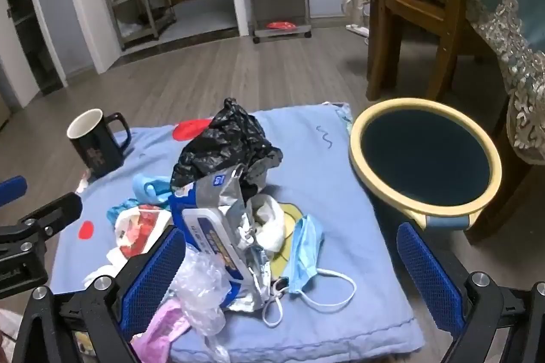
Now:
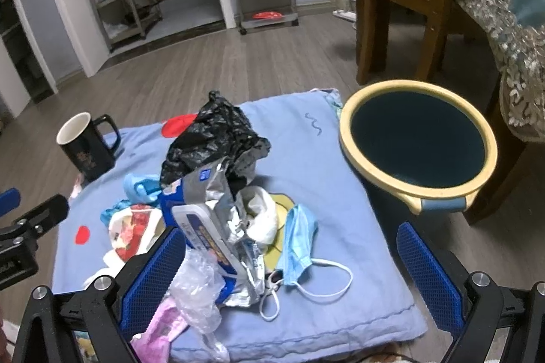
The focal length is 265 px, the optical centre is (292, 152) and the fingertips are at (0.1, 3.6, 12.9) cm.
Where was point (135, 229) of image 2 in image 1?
[142, 228]
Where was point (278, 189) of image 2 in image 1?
[287, 199]
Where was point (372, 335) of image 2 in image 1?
[372, 346]
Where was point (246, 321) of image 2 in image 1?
[249, 326]
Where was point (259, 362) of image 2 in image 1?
out of view
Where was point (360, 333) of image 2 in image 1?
[361, 343]
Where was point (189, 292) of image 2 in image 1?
[195, 294]
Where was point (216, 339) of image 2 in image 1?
[218, 342]
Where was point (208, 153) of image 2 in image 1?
[221, 159]
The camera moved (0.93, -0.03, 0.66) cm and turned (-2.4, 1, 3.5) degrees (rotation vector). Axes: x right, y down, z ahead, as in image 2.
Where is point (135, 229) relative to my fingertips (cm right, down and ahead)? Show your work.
Same point in image 1: (142, 228)
Lens distortion: too large to triangulate
Estimated depth ≈ 29.1 cm
Right of the camera ≈ -20.5 cm
Down from the camera ≈ 10.1 cm
Offset = (right, down, depth) − fingertips = (-20.5, 10.1, 29.1) − (0.1, 3.6, 12.9) = (-20.6, 6.5, 16.2) cm
If I closed now, would that point be between the fingertips? no
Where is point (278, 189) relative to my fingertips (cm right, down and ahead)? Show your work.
Same point in image 1: (287, 199)
Lens distortion: small
With the camera's turn undone = (287, 199) rotated by (2.4, -1, -3.5) degrees = (285, 188)
Parallax in x = 285 − 278 = 7 px, too small to triangulate
Estimated depth ≈ 35.2 cm
Right of the camera = (x − centre x) × depth / focal length = (278 − 292) × 35.2 / 265 = -1.9 cm
Down from the camera = (y − centre y) × depth / focal length = (189 − 152) × 35.2 / 265 = 4.9 cm
Offset = (right, down, depth) − fingertips = (-1.9, 4.9, 35.2) − (0.1, 3.6, 12.9) = (-2.0, 1.3, 22.3) cm
If I closed now, would that point be between the fingertips? no
